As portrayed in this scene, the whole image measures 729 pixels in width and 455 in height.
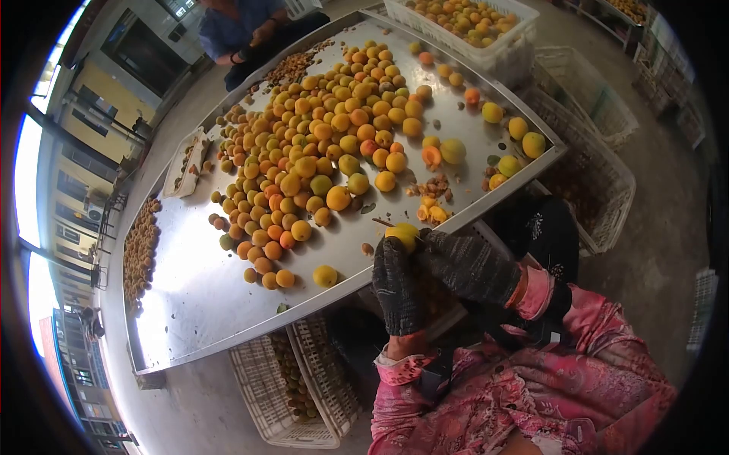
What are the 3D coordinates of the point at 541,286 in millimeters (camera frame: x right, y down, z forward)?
(203, 83, 211)

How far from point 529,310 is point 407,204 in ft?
1.054

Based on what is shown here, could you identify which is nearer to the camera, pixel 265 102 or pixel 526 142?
pixel 526 142

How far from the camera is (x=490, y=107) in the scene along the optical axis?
0.421 m

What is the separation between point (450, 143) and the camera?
1.394 ft

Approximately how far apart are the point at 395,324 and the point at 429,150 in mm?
338

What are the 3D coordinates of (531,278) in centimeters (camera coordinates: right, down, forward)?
(19.2, 7.3, 22.1)

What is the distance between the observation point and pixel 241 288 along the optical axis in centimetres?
52.6

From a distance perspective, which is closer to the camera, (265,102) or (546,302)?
(546,302)

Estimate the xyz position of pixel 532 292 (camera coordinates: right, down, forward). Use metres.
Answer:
(0.189, 0.088, 0.211)

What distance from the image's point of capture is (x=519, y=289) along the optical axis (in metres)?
0.217

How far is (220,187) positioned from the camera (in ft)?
2.250

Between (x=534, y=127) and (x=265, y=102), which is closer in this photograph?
(x=534, y=127)

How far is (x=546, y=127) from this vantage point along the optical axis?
356mm

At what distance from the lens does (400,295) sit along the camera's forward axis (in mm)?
250

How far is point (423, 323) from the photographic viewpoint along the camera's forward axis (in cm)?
57.2

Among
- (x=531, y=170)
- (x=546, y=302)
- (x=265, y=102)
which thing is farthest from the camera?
(x=265, y=102)

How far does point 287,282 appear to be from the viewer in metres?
0.472

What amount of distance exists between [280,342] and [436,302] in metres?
0.657

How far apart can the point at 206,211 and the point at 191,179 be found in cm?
18.3

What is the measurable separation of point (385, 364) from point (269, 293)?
349mm

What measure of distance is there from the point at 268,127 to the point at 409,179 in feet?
1.545

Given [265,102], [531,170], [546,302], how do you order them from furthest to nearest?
[265,102] > [531,170] > [546,302]
